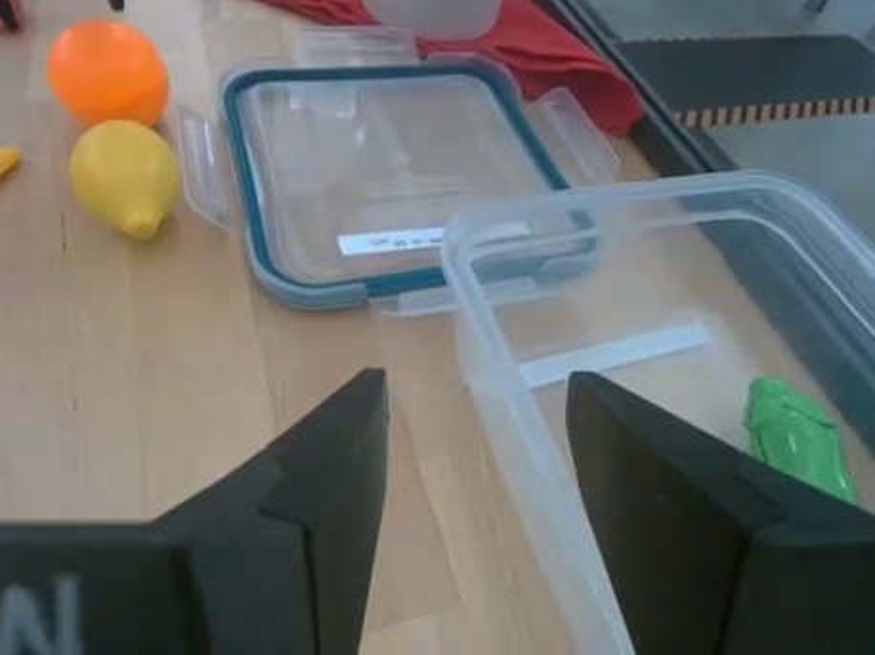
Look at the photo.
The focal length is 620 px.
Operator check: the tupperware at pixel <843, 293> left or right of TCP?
right

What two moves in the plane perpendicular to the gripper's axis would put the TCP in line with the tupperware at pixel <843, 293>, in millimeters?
161 mm right and 24 mm down

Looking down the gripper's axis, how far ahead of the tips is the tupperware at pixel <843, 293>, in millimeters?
136 mm

